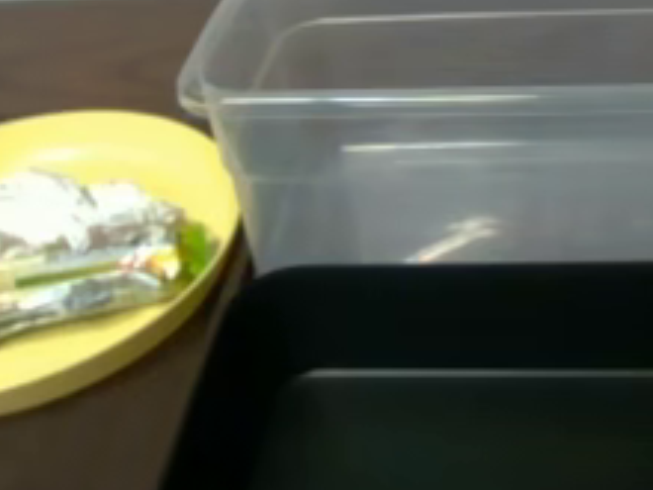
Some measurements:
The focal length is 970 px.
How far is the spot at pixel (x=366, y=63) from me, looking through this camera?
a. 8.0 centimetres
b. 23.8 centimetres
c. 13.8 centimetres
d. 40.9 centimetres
d
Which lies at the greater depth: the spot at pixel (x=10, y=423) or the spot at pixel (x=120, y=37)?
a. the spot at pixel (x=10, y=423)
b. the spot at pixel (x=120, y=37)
b
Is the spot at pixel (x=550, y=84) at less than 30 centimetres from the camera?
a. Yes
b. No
b
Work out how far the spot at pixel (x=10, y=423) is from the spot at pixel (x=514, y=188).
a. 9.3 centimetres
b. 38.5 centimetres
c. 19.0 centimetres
c
